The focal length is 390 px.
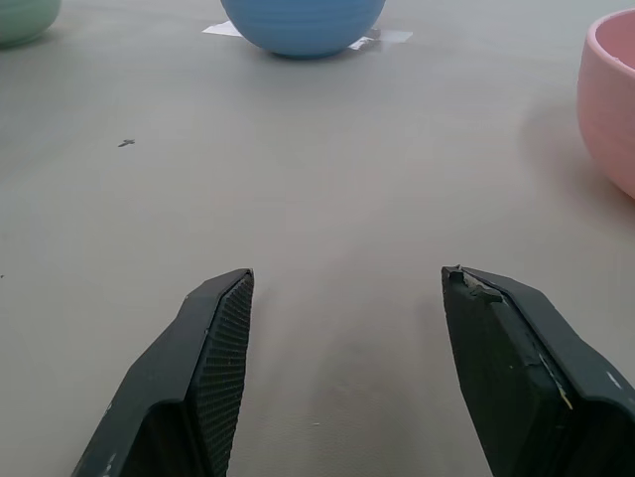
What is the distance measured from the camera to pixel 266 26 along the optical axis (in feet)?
0.806

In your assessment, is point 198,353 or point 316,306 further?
point 316,306

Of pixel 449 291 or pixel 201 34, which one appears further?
pixel 201 34

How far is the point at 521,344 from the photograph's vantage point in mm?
65

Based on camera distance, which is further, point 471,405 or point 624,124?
point 624,124

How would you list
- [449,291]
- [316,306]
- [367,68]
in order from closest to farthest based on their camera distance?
[449,291]
[316,306]
[367,68]

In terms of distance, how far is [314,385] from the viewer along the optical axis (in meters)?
0.108

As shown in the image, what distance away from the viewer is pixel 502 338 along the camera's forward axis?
2.72 inches

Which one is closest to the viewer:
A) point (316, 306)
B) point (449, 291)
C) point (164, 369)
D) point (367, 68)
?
point (164, 369)

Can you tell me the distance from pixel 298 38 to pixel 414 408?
0.760 feet

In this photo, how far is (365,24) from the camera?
0.259m

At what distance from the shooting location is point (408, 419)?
9.9cm

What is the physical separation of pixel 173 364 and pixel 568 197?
0.170m

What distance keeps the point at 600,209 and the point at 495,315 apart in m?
0.125

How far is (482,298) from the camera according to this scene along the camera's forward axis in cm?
7.7

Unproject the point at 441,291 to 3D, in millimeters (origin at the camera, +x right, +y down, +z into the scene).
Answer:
(40, 17, 122)

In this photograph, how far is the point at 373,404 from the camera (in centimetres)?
10.3

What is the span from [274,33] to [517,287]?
0.759 ft

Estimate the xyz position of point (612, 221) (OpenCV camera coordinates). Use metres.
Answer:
(0.120, -0.007, 0.155)

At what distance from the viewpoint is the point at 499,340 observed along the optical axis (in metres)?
0.070

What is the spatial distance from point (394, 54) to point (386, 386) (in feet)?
0.823

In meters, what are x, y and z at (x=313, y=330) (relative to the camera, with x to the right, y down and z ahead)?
(0.000, 0.028, 0.120)

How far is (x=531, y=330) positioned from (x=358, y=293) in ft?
0.210
